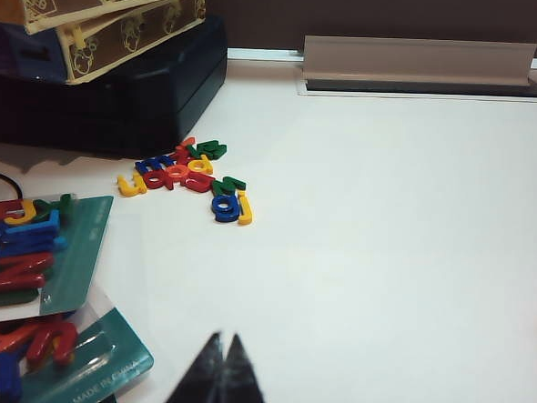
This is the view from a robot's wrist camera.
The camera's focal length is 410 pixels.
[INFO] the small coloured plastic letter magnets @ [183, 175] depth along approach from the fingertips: 11.0 in.
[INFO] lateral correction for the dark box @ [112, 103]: Left.
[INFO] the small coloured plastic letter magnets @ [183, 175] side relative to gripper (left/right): Left.
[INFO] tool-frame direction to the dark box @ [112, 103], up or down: Down.
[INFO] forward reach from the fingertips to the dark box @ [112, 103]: 12.0 in.
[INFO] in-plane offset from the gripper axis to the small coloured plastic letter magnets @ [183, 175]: 2.7 in to the left / 3.9 in down.
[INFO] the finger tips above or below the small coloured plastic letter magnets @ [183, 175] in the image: Below.
